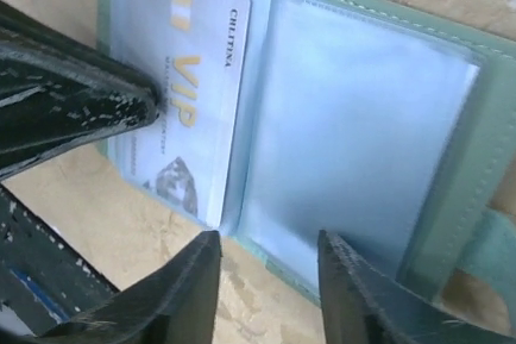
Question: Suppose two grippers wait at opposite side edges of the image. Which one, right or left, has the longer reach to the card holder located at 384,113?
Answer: Left

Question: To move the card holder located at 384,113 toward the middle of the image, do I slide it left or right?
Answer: Left

